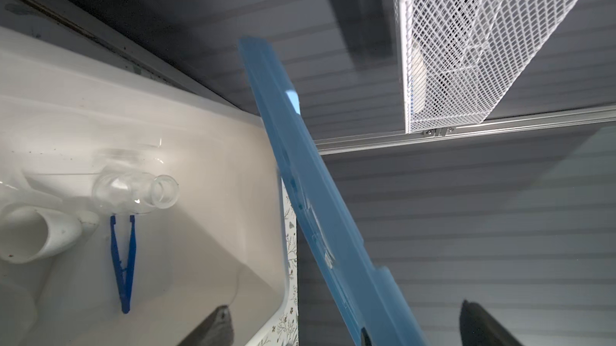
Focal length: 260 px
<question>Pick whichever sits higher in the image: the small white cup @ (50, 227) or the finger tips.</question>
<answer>The small white cup @ (50, 227).</answer>
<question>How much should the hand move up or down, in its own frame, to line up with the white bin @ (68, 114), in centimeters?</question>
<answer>Up: 3.8 cm.</answer>
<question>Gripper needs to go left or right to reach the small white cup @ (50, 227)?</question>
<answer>Left.</answer>
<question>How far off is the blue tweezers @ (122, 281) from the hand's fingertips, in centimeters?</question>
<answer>34.5 cm.</answer>
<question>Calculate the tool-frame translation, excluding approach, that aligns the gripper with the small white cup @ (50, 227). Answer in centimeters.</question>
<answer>Left: 25.1 cm, then down: 5.2 cm.</answer>
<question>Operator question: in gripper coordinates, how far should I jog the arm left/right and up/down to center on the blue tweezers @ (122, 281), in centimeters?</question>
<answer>Left: 26.2 cm, then down: 15.8 cm.</answer>
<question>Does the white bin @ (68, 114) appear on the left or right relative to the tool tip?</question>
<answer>Left.</answer>
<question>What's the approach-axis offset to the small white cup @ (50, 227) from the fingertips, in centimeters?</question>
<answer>11.9 cm.</answer>
